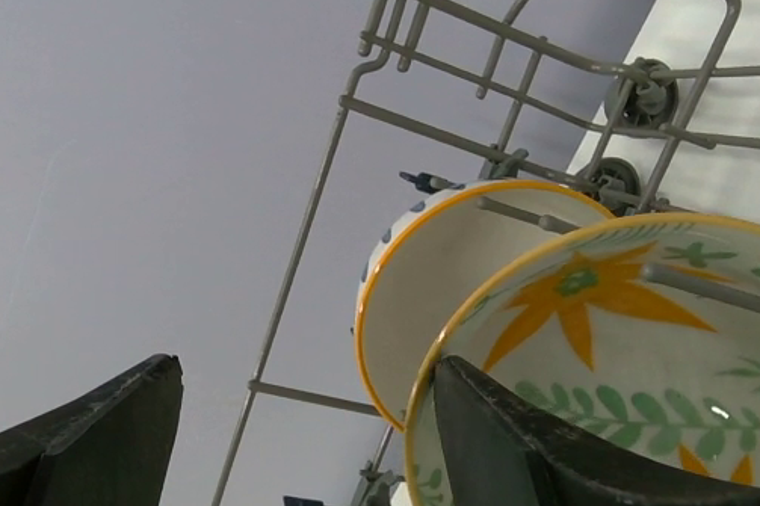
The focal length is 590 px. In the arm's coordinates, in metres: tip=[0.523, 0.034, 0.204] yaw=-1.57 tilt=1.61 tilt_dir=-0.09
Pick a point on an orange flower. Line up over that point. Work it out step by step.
Orange flower: at (574, 286)
Spot straight below the gripper: (644, 448)
Error right in the image: about 0.030 m (measured parallel to the ground, though from here the point appears left of the landing spot)
Error up in the image: about 0.027 m
Image right, in the arm's axes = (cos(yaw), sin(yaw)) = (cos(-1.57), sin(-1.57)) = (0.001, -1.000)
Image up, in the arm's axes = (-sin(yaw), cos(yaw)) = (1.000, 0.001)
Move = error right * image right + error up * image up = 0.030 * (0.001, -1.000) + 0.027 * (1.000, 0.001) = (0.027, -0.030) m
New position = tip + move = (0.523, 0.034) + (0.027, -0.030) = (0.550, 0.004) m
Length of the move = sqrt(0.027^2 + (-0.030)^2) = 0.040 m
Lined up to begin with (within 0.02 m)? 0.040 >= 0.02, so no
